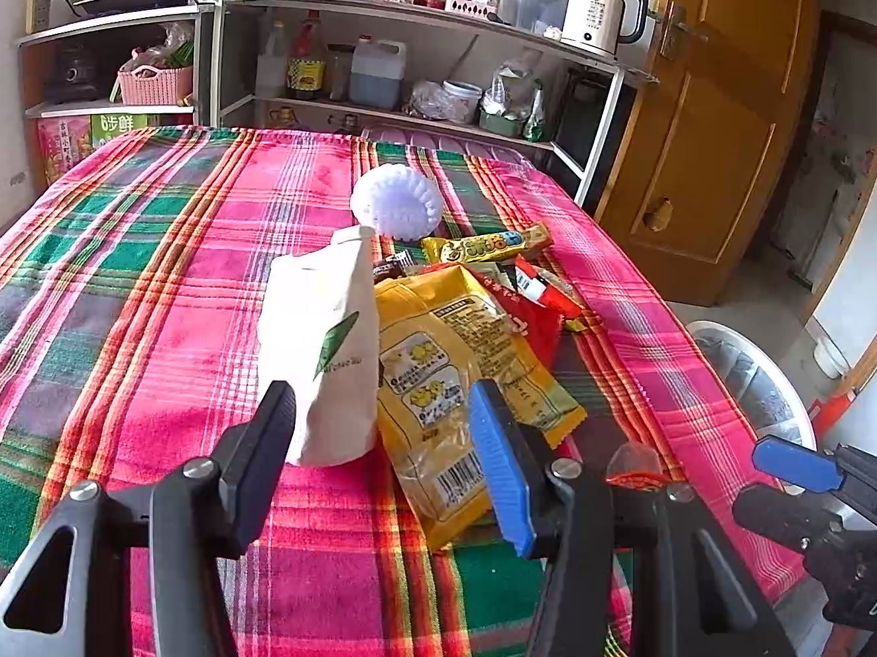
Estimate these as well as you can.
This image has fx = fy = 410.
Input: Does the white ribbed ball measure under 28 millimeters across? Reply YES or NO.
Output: NO
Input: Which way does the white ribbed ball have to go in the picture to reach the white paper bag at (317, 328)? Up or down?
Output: Down
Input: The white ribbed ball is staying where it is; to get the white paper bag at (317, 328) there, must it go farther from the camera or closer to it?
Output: Farther
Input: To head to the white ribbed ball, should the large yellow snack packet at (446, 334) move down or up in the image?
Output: Up
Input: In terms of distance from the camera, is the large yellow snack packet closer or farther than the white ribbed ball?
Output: Closer
